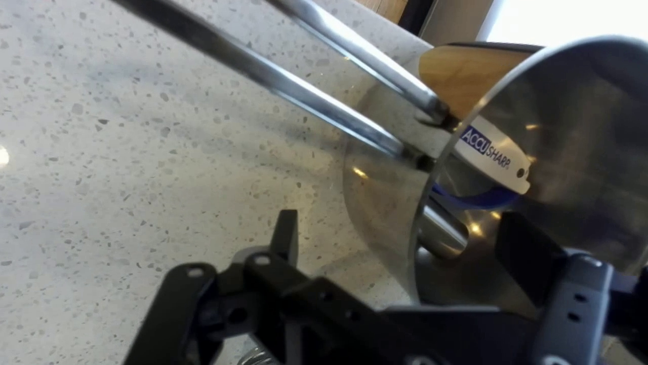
closest between the point at (311, 324) and the point at (199, 216) - The point at (311, 324).
the point at (198, 269) camera distance - 107mm.
measured depth of the point at (384, 329) - 77mm.
measured distance the point at (111, 197) to the point at (384, 329) - 183mm.
the point at (222, 250)/the point at (111, 197) closer to camera - The point at (111, 197).
